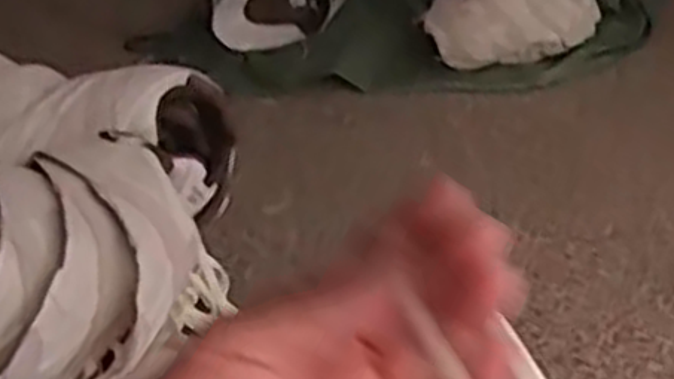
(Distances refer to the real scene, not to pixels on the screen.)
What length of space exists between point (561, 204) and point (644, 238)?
0.389 feet

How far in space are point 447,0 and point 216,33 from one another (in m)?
0.37

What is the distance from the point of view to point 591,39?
1630mm

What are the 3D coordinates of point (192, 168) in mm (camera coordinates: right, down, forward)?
(-107, -15, 794)

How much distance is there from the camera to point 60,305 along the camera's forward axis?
637mm

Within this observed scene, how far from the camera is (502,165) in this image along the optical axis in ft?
4.62

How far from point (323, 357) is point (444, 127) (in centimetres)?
120.5

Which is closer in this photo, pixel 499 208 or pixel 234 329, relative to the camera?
pixel 234 329

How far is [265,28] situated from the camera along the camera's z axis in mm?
1714

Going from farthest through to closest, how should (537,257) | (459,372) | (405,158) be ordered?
(405,158) → (537,257) → (459,372)

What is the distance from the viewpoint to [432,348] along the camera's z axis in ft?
1.02

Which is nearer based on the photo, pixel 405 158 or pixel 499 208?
pixel 499 208

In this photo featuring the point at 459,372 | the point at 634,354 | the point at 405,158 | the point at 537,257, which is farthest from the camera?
the point at 405,158

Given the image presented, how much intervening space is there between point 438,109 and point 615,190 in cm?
31.5

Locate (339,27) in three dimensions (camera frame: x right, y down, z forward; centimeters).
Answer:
(0.7, -26.2, 171.6)

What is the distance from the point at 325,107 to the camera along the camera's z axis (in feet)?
5.13

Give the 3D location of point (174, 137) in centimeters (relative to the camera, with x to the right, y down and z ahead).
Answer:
(-12.0, -3.8, 80.0)

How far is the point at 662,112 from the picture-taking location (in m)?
1.48

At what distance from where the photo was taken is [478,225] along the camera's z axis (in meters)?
0.29

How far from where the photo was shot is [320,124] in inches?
60.37

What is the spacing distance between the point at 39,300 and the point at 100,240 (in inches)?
2.02

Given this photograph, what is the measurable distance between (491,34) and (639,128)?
277 mm
